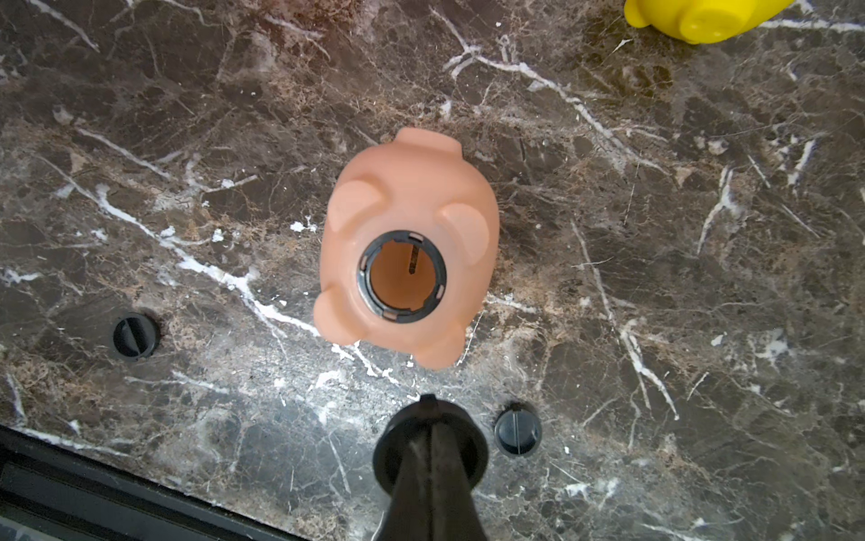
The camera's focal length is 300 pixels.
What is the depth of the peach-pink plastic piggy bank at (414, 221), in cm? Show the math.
Real size ~ 10.8 cm
Edges: (381, 346), (438, 133)
Apparent size = sqrt((438 - 381)**2 + (346 - 133)**2) = 220 px
Distance from the camera = focal length * real size / apparent size = 300 * 10.8 / 220 = 14.7 cm
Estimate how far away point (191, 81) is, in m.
0.241
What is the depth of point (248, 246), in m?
0.241
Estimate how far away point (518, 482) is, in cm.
24.5
